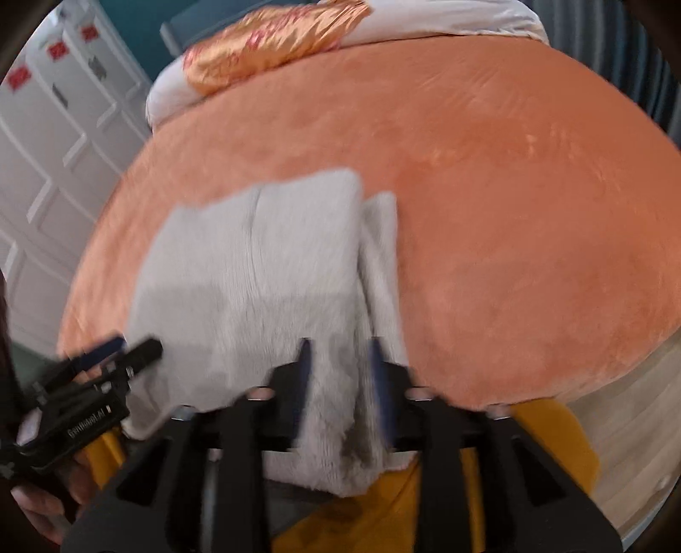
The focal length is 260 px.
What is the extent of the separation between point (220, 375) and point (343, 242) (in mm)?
116

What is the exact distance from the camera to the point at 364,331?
161mm

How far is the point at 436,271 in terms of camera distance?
19.7cm

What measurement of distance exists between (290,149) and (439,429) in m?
0.380

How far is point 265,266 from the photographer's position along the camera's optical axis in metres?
0.172

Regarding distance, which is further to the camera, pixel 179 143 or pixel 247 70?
pixel 247 70

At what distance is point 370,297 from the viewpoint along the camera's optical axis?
17.2cm

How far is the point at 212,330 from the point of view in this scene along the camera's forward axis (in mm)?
160

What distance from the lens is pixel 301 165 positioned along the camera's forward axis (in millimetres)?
315

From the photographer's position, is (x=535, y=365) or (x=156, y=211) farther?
(x=156, y=211)

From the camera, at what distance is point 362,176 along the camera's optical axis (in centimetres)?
27.1

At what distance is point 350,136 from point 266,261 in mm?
239

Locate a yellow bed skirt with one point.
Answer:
(549, 430)

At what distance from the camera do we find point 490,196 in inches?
8.46

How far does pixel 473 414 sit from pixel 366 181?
24.5 centimetres

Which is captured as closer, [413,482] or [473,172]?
[413,482]

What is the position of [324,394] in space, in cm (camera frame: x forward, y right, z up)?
(12.8, -0.9, -6.0)

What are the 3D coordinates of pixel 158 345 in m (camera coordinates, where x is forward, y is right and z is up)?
(0.152, -0.132, -0.049)
